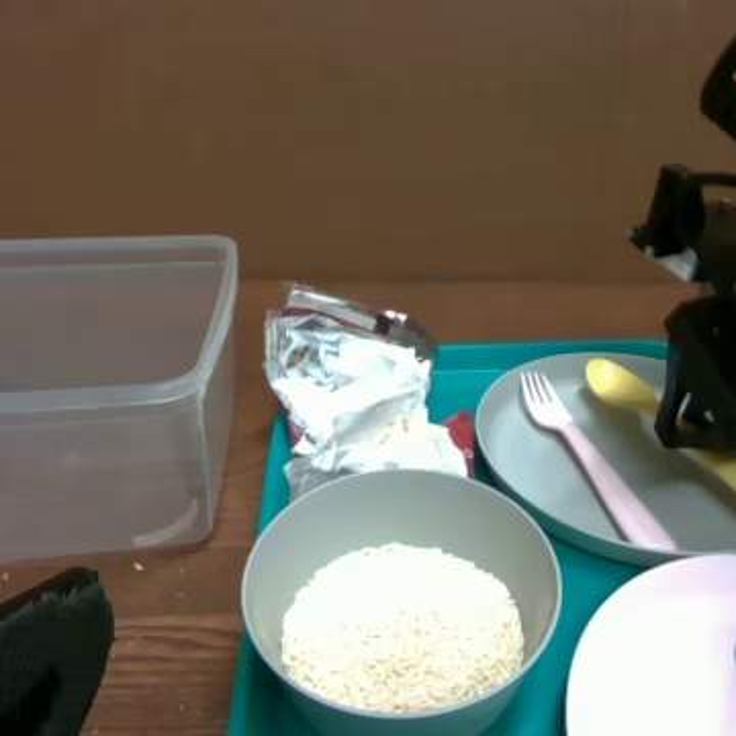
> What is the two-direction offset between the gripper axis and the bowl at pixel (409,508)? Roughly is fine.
left by 8 mm / down by 117 mm
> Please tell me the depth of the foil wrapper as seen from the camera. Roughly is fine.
388 mm
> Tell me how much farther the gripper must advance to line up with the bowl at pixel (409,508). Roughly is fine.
174 mm
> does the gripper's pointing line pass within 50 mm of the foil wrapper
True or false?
false
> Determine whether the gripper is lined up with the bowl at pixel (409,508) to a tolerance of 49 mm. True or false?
false
